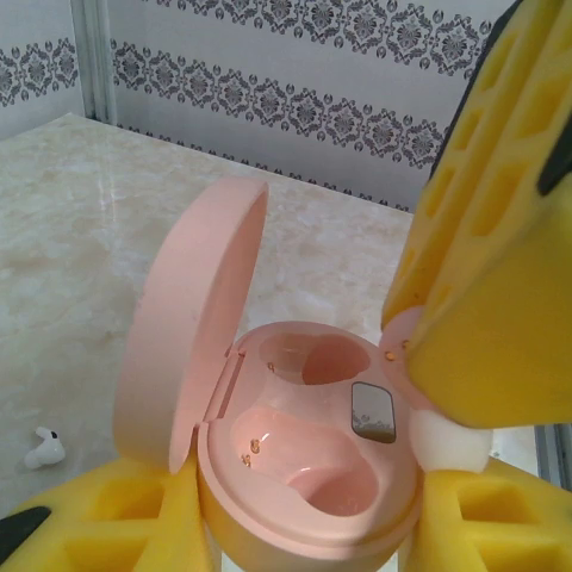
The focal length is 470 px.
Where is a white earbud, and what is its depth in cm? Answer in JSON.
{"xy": [44, 447], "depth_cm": 29.5}
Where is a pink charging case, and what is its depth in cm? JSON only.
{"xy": [315, 478], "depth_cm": 8.0}
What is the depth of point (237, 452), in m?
0.077
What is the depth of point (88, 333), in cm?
39.3
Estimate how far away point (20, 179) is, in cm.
56.3
